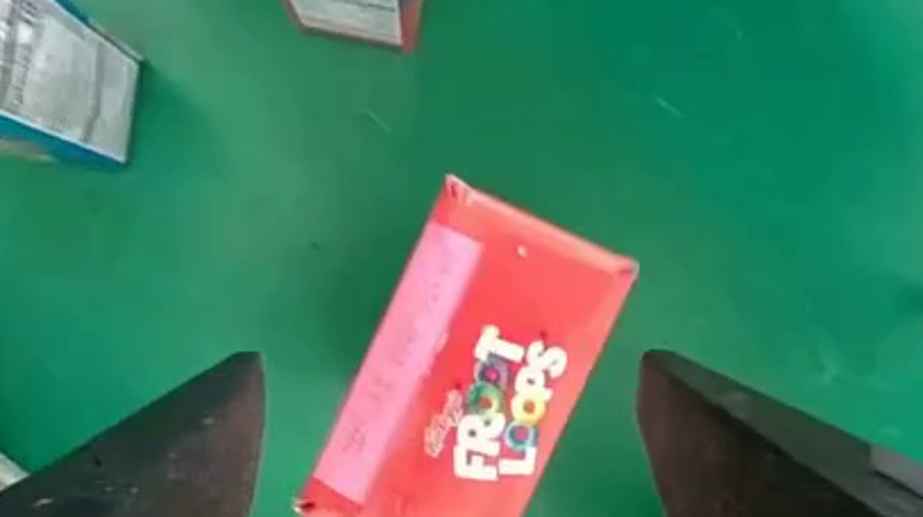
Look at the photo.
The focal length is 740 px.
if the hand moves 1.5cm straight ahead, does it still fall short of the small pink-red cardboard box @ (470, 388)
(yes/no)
yes
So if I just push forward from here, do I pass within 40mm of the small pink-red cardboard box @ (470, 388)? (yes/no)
yes
